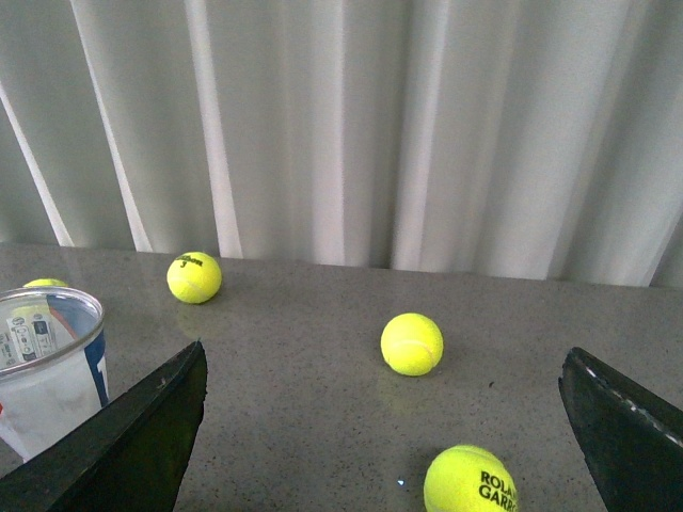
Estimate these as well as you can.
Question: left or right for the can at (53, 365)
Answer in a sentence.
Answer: Relative to the end effector, the can at (53, 365) falls on the left.

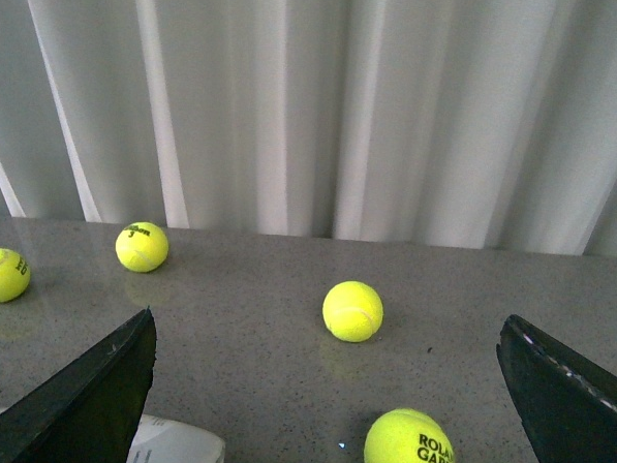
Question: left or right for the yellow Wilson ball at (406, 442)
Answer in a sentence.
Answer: Relative to the end effector, the yellow Wilson ball at (406, 442) falls on the right.

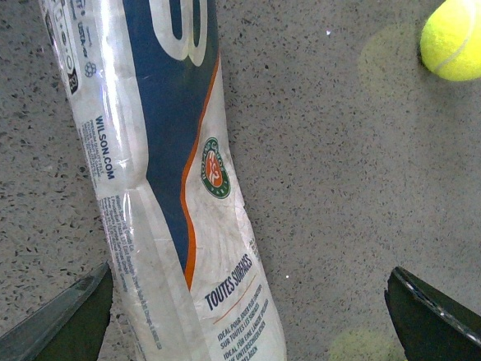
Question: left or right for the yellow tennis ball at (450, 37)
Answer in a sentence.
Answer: Relative to the end effector, the yellow tennis ball at (450, 37) falls on the right.

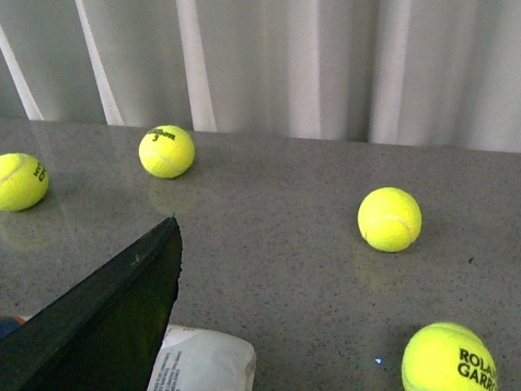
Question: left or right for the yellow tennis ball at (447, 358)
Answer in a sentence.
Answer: Relative to the end effector, the yellow tennis ball at (447, 358) falls on the right.

